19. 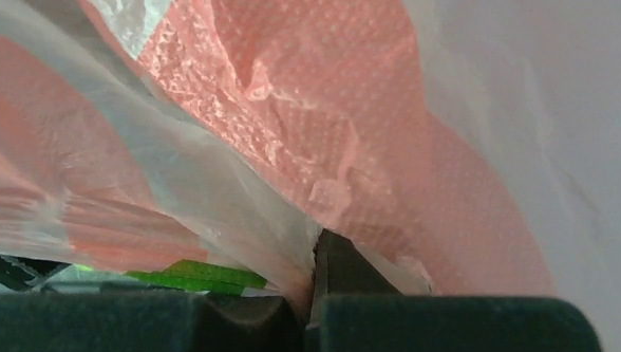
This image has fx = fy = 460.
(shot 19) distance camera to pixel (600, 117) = 0.167m
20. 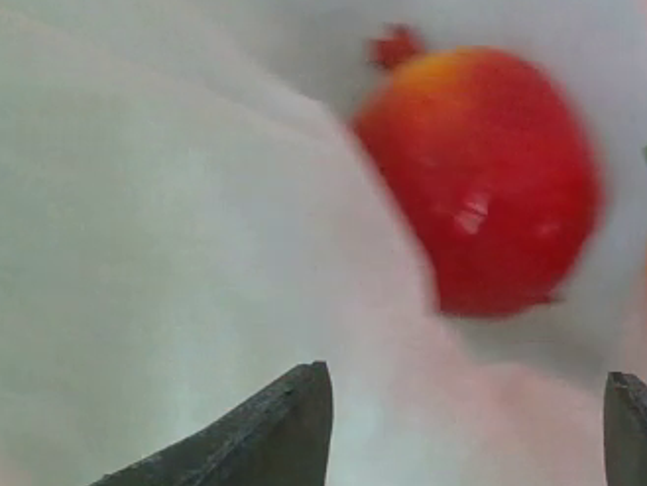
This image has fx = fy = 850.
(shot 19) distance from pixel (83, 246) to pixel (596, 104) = 0.188m
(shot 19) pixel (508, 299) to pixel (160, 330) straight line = 0.025m
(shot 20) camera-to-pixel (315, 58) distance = 0.271m
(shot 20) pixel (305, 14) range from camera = 0.269m
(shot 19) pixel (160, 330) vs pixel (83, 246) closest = Pixel (160, 330)
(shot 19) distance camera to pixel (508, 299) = 0.033m
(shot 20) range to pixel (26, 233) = 0.239m
